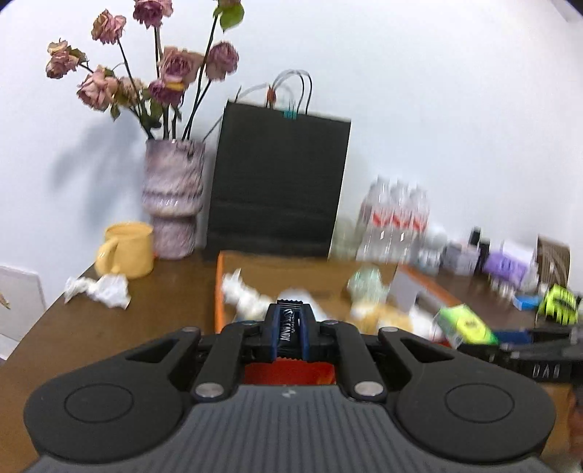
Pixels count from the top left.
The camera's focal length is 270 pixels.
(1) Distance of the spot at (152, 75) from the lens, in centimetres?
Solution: Approximately 48.5cm.
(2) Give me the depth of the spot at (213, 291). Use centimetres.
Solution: The spot at (213, 291) sits about 43.4cm away.
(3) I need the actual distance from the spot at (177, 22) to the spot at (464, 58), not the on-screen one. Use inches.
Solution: Looks like 33.6in.
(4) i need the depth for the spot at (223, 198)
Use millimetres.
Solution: Looks like 508mm.
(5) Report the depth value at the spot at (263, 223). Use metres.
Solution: Its depth is about 0.537m.
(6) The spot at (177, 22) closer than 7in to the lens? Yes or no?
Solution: no
